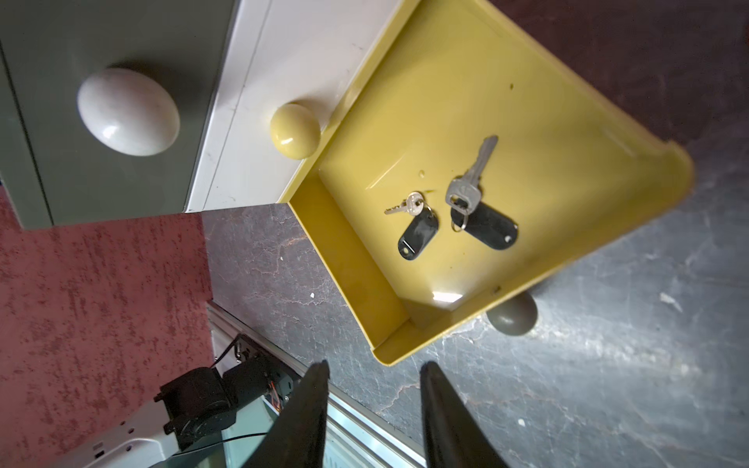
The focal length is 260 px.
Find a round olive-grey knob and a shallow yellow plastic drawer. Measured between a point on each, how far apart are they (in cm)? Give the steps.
Round olive-grey knob: at (512, 320), depth ≈ 15.5 cm
Shallow yellow plastic drawer: at (527, 121), depth ≈ 16.5 cm
Difference across the image ≈ 11.4 cm
Depth difference = 16.5 - 15.5 = 1.0 cm
Distance = sqrt(difference across the image^2 + depth difference^2) = sqrt(11.4^2 + 1.0^2) = 11.4 cm
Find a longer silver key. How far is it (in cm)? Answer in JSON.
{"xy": [466, 190], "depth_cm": 19.5}
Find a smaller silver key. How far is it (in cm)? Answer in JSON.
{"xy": [415, 204], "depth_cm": 22.5}
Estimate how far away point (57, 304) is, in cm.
49.4
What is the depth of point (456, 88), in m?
0.188
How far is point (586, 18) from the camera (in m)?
0.143
